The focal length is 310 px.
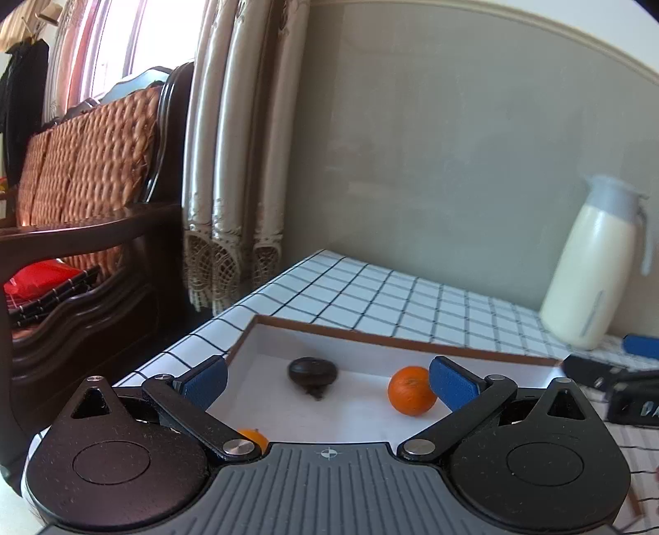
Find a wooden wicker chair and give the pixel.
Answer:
(82, 214)

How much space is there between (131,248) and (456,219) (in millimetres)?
665

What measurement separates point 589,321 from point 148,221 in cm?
79.9

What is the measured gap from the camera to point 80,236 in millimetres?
378

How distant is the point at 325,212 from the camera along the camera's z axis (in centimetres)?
61.1

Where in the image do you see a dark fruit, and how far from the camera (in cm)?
(312, 371), 25.1 cm

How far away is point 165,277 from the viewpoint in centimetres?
61.9

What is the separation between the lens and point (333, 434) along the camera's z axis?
0.725 feet

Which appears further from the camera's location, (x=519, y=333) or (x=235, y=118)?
(x=235, y=118)

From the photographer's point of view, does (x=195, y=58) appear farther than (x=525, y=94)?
Yes

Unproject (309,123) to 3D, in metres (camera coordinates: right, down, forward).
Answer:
(-0.038, -0.323, 0.559)

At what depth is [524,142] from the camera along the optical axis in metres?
0.420

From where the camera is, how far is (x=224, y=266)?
0.559 m

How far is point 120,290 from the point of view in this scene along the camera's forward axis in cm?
55.6

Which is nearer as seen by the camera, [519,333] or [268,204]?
[519,333]

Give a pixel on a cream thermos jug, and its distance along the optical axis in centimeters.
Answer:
(593, 264), 33.2 centimeters

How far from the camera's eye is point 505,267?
507 millimetres

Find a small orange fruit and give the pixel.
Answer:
(252, 437)

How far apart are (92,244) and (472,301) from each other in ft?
2.158

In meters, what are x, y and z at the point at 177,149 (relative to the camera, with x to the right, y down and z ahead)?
(-0.322, -0.287, 0.554)

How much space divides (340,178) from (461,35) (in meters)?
0.386
